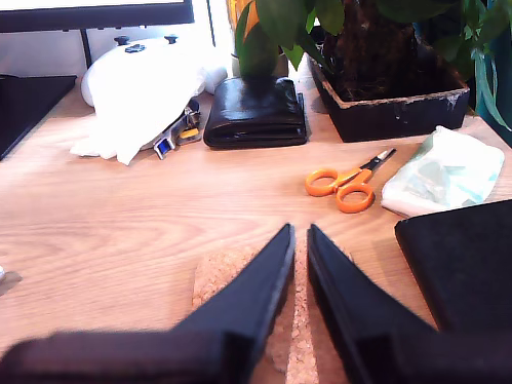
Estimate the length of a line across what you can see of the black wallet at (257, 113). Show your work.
Actual size: about 8.8 cm
Edge pixels: (210, 113), (303, 113)
Size in the image = 303 - 210 = 93 px
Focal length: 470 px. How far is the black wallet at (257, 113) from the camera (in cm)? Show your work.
Depth = focal length * actual size / size in the image = 470 * 8.8 / 93 = 44.5 cm
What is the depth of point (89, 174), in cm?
40.8
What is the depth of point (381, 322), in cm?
8.0
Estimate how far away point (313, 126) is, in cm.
45.9
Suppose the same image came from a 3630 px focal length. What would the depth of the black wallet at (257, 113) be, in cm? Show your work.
Depth = focal length * actual size / size in the image = 3630 * 8.8 / 93 = 343.5 cm
